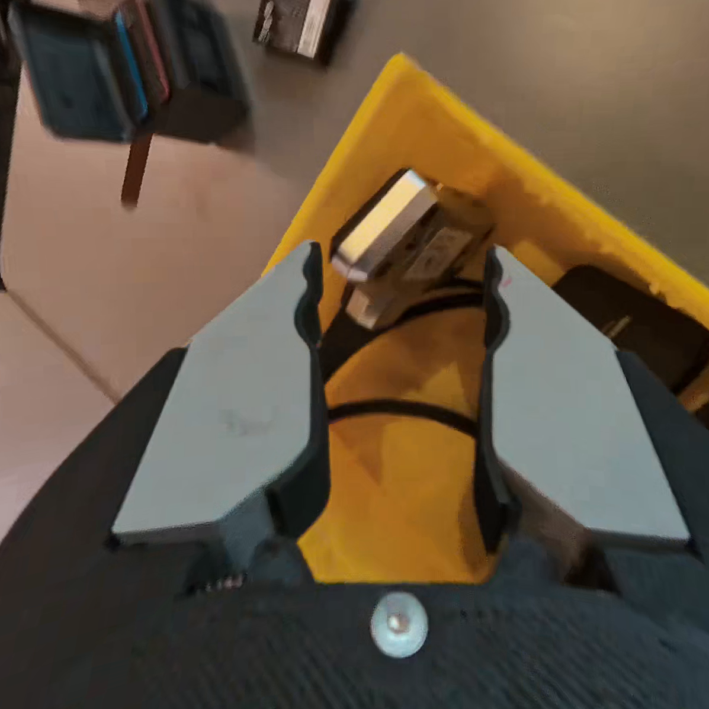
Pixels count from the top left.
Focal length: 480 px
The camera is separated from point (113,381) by 43.0 cm.
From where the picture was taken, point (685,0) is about 15.3 cm away.
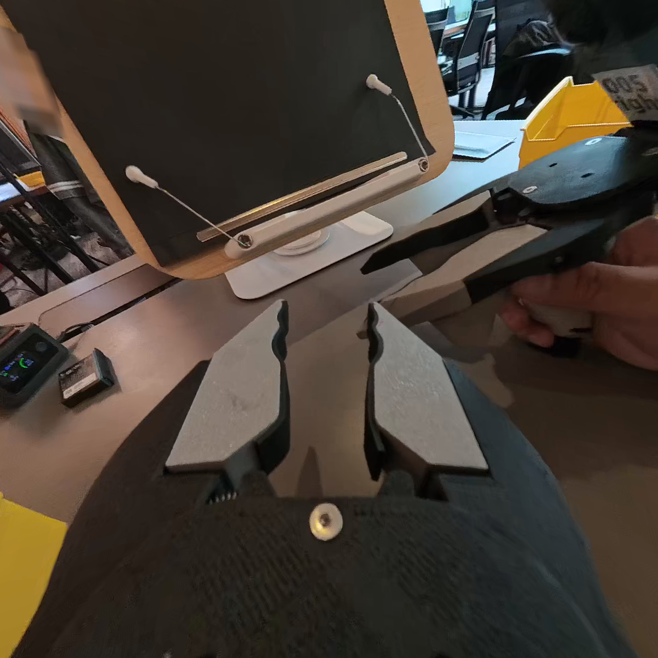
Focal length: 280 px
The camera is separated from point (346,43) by 24.9 cm.
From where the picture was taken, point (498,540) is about 4.8 cm away.
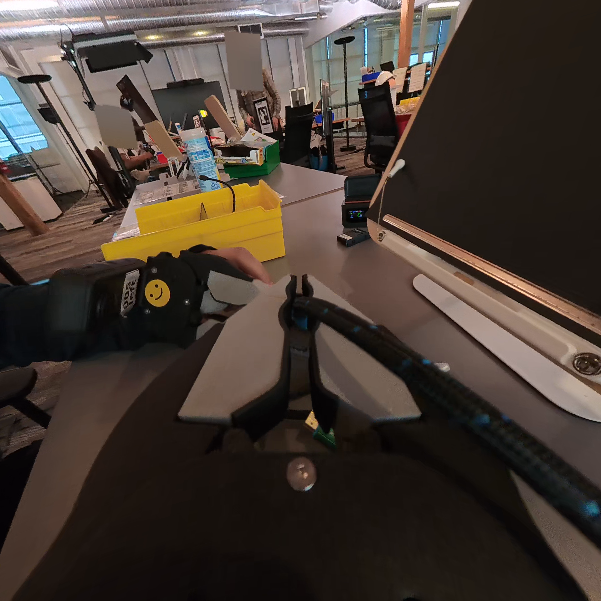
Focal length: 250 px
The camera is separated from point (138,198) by 118.2 cm.
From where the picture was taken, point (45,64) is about 474.7 cm away.
